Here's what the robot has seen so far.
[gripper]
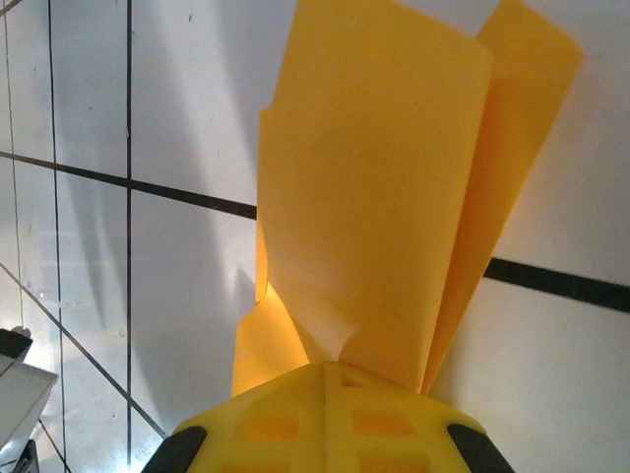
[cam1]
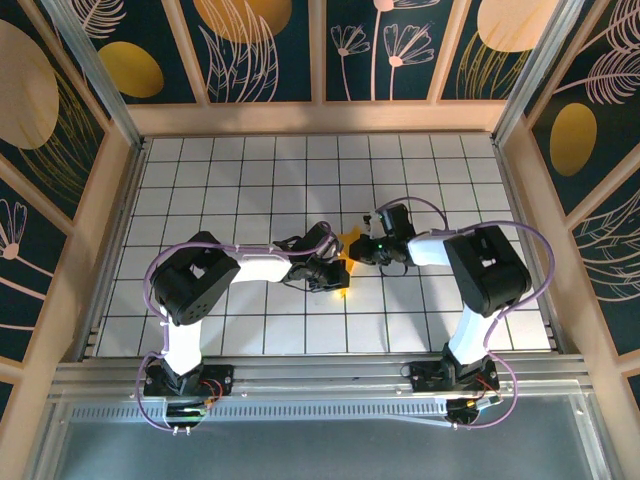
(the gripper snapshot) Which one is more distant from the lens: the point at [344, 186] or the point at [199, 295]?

the point at [199, 295]

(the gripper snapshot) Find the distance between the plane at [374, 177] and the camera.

about 7.3 centimetres

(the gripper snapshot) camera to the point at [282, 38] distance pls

about 9.7 centimetres

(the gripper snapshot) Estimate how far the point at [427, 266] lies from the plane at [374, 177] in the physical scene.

about 1.9 centimetres

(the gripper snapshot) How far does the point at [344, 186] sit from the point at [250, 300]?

about 5.2 centimetres

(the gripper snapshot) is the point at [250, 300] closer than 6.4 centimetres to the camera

no

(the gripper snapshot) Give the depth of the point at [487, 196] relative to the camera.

about 6.7 centimetres

